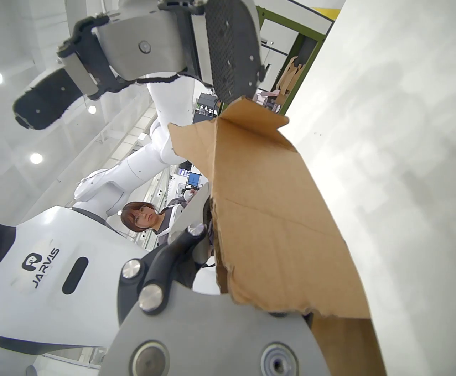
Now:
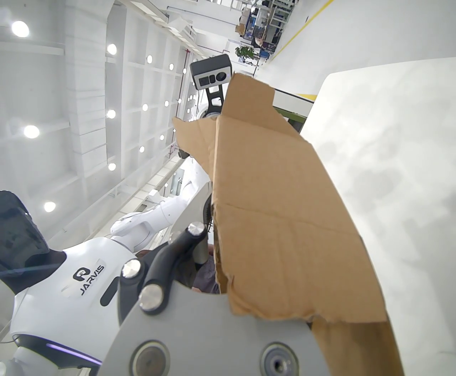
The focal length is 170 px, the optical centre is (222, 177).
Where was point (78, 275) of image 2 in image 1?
[28, 263]
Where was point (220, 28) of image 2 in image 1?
out of view
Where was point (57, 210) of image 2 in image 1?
[46, 161]
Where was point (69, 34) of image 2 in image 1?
out of view
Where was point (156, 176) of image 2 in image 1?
[143, 118]
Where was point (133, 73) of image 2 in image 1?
out of view
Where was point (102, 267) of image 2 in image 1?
[57, 249]
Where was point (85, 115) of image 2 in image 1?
[49, 48]
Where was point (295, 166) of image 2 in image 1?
moved
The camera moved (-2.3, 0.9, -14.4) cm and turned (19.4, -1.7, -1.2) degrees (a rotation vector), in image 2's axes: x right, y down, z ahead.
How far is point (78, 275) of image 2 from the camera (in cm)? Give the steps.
Same point in image 1: (28, 263)
Lens distortion: too large to triangulate
Depth by eye ~ 35.9 cm
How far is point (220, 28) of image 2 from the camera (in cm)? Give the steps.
Same point in image 1: out of view, so can't triangulate
Depth by eye ~ 517.8 cm
